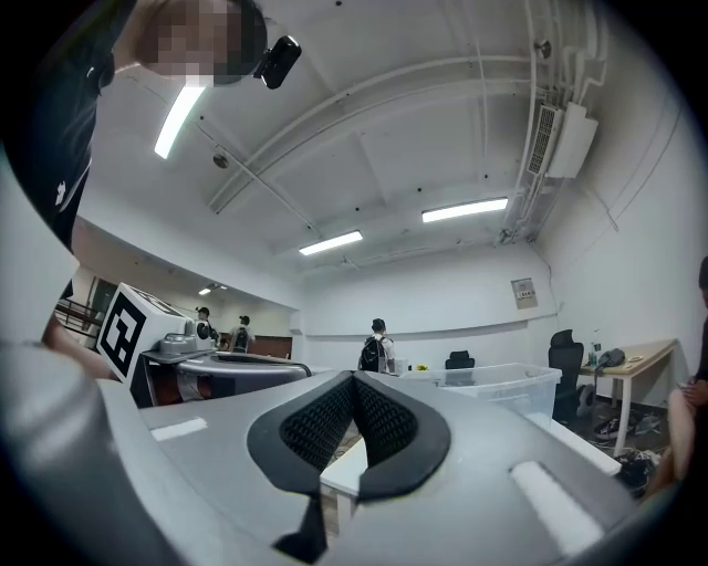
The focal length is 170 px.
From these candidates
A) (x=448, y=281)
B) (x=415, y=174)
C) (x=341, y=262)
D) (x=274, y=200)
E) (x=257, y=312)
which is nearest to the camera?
(x=415, y=174)

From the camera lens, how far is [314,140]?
159.5 centimetres

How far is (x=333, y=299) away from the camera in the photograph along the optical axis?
414.3 centimetres

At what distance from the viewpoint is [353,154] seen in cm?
188.4

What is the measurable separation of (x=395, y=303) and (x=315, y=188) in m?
2.630

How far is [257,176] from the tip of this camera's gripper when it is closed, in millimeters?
2588

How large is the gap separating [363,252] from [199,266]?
10.392 feet

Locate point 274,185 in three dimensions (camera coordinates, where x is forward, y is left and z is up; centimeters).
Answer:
(226.8, 125.0, 161.5)

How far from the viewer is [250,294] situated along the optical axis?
3.065 meters

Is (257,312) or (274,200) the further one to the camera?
(257,312)

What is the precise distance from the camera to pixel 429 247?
117.61 inches

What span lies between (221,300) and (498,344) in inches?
376.22

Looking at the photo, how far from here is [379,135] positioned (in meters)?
1.614

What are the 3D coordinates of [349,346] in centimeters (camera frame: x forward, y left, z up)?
(362.5, 10.8, -134.0)

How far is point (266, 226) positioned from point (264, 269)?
0.943 metres

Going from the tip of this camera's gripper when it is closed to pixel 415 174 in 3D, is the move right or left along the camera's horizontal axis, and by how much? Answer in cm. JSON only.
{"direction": "right", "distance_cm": 89.5}

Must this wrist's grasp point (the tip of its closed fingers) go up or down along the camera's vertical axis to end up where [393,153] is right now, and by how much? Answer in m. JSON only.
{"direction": "up", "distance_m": 1.809}

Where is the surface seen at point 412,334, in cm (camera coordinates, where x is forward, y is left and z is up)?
(312.9, -114.6, -93.7)

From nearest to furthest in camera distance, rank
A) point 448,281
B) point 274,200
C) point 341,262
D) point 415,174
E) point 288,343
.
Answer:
1. point 415,174
2. point 274,200
3. point 448,281
4. point 341,262
5. point 288,343

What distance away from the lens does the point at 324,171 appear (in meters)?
2.135

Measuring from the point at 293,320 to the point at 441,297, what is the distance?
359.2 centimetres

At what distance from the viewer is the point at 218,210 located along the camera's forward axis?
2474 mm

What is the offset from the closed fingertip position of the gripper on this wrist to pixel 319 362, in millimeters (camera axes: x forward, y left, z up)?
(3730, 838, -1783)

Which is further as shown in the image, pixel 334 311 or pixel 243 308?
pixel 243 308

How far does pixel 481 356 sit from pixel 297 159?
4212mm

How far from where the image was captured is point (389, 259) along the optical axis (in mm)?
3710

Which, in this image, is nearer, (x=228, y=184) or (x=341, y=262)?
(x=228, y=184)
